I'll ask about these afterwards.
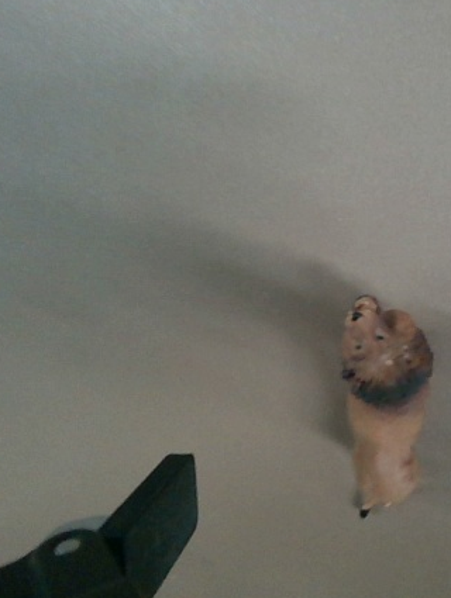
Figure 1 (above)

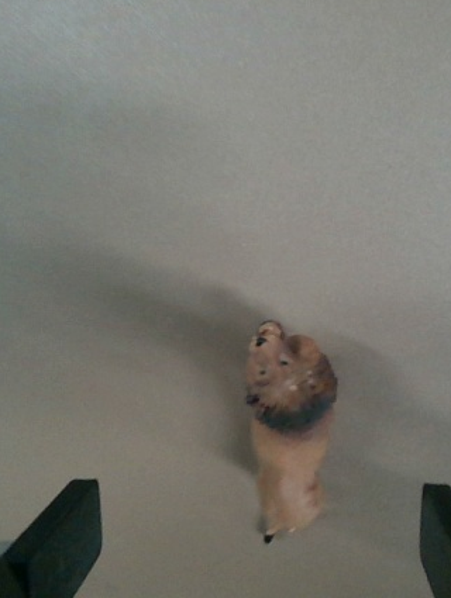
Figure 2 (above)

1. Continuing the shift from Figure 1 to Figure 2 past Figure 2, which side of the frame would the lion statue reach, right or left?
left
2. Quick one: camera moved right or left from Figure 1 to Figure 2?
right
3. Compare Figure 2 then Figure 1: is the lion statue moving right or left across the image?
right
